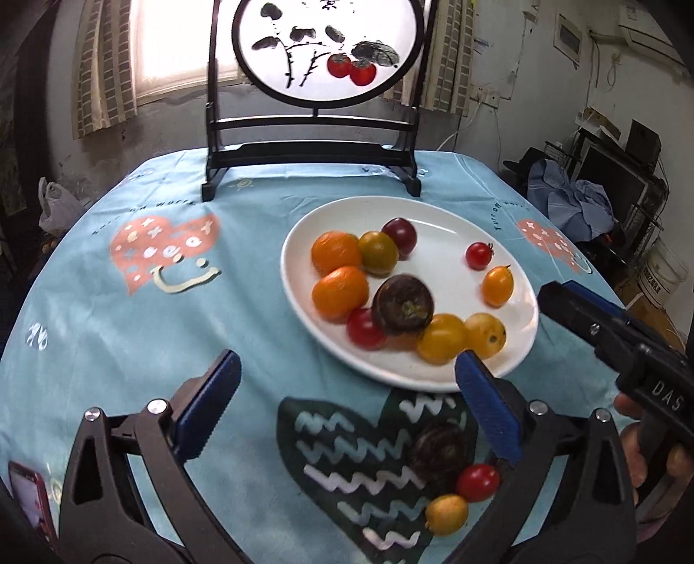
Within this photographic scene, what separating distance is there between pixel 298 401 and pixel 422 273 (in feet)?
0.593

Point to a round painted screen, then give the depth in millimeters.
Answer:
[312,143], 409 millimeters

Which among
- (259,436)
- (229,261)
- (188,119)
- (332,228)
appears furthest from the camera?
(188,119)

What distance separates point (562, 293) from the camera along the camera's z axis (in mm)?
102

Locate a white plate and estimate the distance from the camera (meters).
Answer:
(446, 234), 0.318 meters

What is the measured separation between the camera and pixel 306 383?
0.580 feet

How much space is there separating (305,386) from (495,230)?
0.345m

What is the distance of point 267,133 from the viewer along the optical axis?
0.886 metres

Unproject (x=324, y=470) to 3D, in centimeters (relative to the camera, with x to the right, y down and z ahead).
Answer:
(-1.4, 12.3, 13.5)

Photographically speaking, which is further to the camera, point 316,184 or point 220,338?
point 316,184

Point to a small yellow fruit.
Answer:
(446, 513)

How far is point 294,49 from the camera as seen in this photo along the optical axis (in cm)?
29.8

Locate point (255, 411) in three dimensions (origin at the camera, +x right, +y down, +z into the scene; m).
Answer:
(-0.062, 0.092, 0.156)

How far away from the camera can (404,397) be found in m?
0.172

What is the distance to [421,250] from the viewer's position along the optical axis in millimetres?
302

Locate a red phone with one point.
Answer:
[31, 498]

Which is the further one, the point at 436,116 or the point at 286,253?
the point at 436,116

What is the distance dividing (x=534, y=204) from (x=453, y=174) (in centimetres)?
65.3

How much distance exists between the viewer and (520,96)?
88.8 cm

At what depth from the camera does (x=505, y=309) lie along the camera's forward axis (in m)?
0.239

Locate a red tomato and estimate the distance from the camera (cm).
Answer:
[477, 482], 11.0 cm

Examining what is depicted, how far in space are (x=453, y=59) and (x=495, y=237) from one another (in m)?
0.816

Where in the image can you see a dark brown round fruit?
(403, 303)
